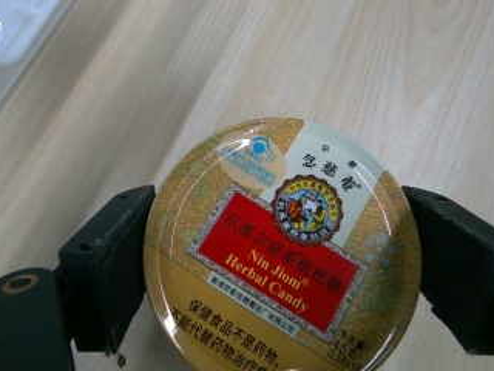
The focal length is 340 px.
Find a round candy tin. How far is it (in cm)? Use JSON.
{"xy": [284, 263], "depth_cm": 7.7}
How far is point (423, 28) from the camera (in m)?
0.14
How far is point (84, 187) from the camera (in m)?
0.12
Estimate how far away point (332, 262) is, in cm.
7.8
